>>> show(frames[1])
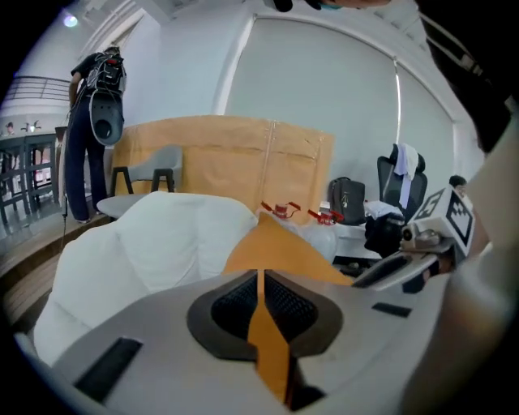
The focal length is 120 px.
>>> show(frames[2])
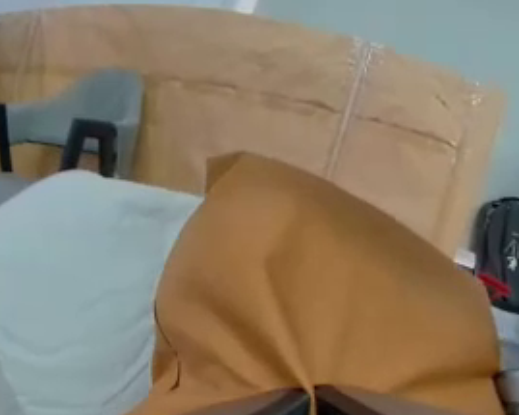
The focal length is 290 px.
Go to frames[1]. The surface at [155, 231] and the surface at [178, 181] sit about 45.8cm from each other.
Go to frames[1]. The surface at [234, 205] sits 41.9cm from the camera.
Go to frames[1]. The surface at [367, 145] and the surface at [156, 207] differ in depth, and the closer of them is the surface at [156, 207].
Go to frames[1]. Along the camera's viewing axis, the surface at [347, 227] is 82.8cm out.
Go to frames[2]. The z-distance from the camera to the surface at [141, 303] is 32.4cm.
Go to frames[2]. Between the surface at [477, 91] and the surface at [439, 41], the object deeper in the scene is the surface at [439, 41].
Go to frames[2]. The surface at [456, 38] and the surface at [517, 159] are 49.0cm apart.
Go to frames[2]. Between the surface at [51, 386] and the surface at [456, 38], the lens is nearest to the surface at [51, 386].
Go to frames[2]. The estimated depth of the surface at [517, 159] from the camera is 80.6cm.
